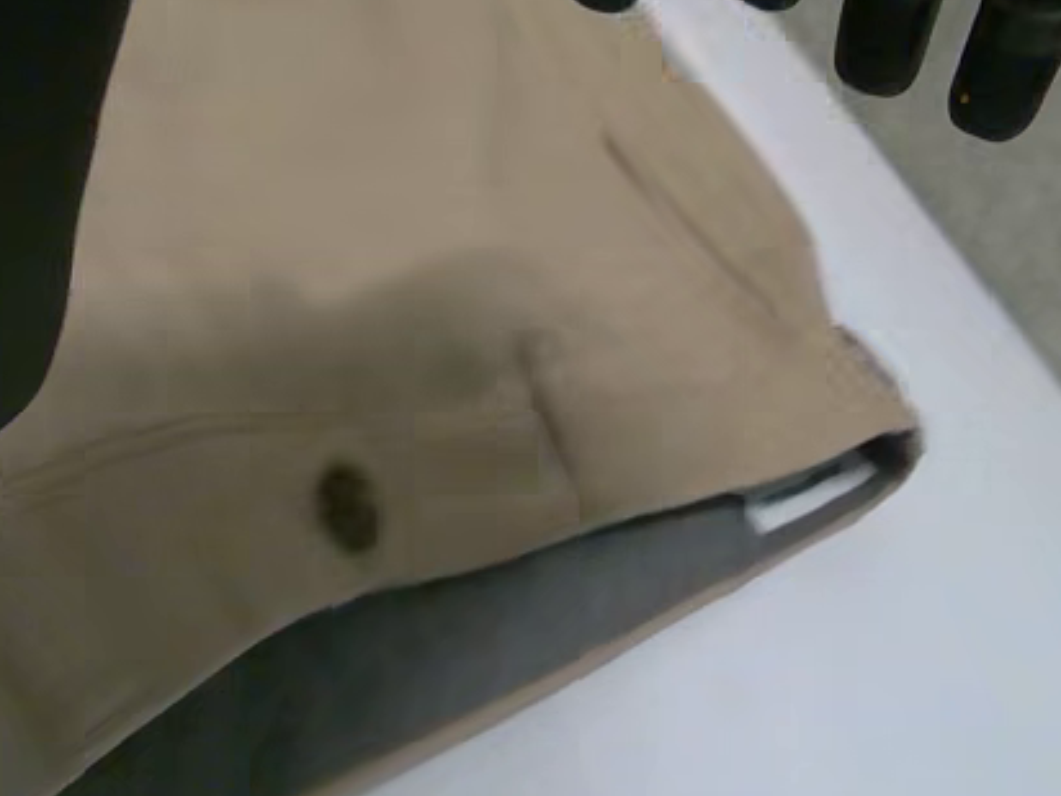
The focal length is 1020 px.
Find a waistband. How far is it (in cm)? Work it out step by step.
Pixel: (400, 632)
Edge pixels: (322, 613), (402, 769)
Span in pixels = √((402 - 322)² + (769 - 613)²) = 175 px
Physical span ≈ 3.6 cm
Distance from the camera = focal length · physical span / span in pixels = 1020 · 3.6 / 175 = 21.0 cm
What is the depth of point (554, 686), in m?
0.244
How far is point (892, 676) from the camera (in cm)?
33.7
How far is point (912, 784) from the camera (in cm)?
30.9
